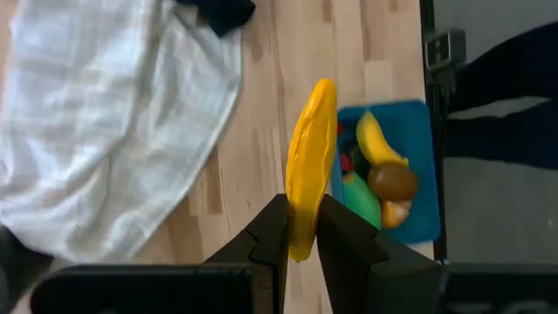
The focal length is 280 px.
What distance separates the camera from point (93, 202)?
0.340 meters

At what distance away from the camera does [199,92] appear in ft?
1.265

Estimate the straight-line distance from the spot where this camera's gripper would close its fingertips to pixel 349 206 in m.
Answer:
0.281

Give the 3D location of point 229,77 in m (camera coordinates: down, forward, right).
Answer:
(-0.113, 0.387, -0.070)

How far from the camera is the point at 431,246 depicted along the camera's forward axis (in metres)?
0.418

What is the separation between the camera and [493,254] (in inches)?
54.66

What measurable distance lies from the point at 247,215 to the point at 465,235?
1.384 m

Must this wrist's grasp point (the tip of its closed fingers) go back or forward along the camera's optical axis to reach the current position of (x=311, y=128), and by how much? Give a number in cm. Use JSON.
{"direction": "back", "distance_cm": 1.9}

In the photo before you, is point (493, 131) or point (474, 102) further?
point (474, 102)

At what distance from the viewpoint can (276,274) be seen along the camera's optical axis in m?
0.061

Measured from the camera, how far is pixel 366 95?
0.418m

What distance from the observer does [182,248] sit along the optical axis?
1.280 ft

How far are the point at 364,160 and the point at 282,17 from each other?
23.3cm

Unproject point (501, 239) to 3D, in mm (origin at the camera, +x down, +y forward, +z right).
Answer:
(399, 1393, 1103)

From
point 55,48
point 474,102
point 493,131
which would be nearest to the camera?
point 55,48

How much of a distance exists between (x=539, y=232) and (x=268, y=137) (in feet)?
5.651

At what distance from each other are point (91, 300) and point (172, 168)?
0.366 meters

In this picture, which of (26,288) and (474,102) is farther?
(474,102)

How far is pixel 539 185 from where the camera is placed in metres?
1.415

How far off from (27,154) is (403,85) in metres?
0.510

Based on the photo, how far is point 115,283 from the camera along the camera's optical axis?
0.115 feet

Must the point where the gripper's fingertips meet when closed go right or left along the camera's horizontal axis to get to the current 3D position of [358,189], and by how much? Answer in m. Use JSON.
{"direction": "right", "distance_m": 0.093}

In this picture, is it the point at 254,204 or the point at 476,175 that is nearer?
the point at 254,204

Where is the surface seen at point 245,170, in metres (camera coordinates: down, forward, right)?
(0.015, 0.399, -0.050)

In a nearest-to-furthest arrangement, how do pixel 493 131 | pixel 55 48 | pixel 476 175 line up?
pixel 55 48
pixel 493 131
pixel 476 175

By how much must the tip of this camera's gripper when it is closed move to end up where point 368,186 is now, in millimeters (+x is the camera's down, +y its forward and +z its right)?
(17, 269, 107)

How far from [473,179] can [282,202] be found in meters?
1.585
